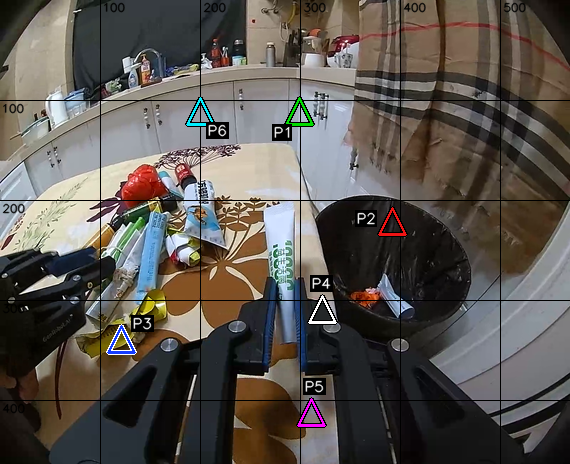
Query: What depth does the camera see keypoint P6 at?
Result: Approximately 94.7 centimetres.
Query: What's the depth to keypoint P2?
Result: Approximately 39.7 centimetres.
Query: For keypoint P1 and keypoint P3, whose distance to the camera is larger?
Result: Keypoint P1.
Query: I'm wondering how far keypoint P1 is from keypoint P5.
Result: Approximately 124.1 centimetres.
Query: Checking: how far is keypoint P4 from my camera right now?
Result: Approximately 9.3 centimetres.
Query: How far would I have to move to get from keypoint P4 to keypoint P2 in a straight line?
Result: Approximately 36.4 centimetres.
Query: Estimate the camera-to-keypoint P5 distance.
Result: Approximately 9.5 centimetres.
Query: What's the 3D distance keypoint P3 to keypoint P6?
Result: Approximately 113.1 centimetres.
